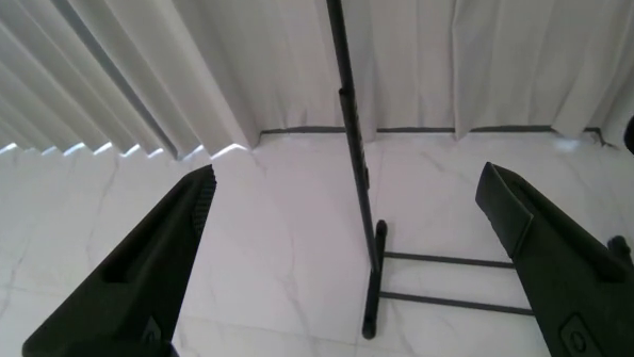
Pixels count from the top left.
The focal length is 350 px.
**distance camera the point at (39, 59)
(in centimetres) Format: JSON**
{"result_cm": 144.8}

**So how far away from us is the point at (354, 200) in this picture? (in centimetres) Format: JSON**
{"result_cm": 136.1}

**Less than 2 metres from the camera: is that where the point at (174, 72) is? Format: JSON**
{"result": true}

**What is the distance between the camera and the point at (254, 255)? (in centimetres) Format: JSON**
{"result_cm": 129.9}

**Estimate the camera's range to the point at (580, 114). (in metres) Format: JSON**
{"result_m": 1.263}

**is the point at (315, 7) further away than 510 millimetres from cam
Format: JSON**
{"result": true}

